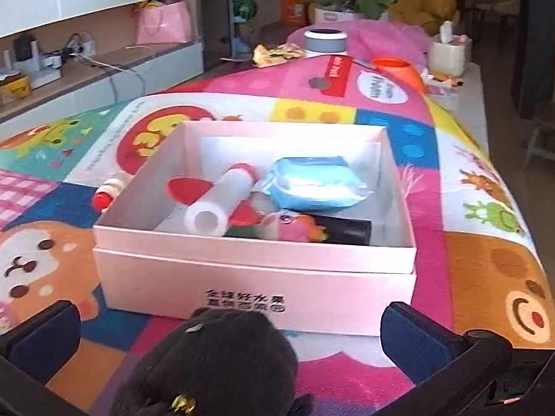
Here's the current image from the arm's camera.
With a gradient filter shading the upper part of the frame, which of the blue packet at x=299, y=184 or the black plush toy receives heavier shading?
The blue packet.
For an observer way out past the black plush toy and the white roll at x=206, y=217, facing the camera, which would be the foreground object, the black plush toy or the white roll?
The white roll.
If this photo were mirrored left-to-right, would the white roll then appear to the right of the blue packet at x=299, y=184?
Yes.
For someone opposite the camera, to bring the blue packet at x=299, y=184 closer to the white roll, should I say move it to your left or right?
Right.
